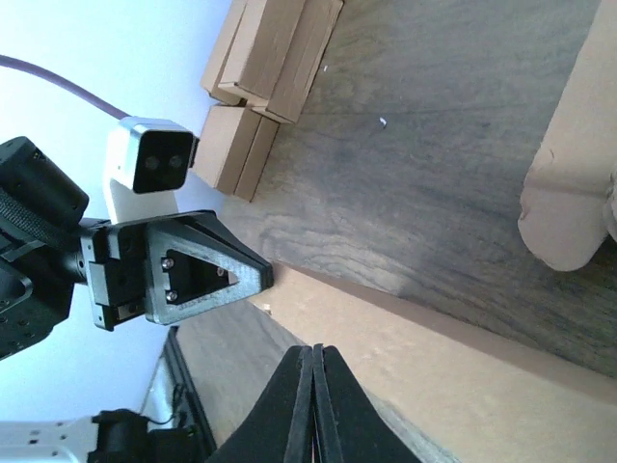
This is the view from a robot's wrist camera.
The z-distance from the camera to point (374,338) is 147 millimeters.
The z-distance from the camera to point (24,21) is 572 millimeters.
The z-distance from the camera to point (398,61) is 396 millimeters.
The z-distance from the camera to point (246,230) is 608 millimeters.
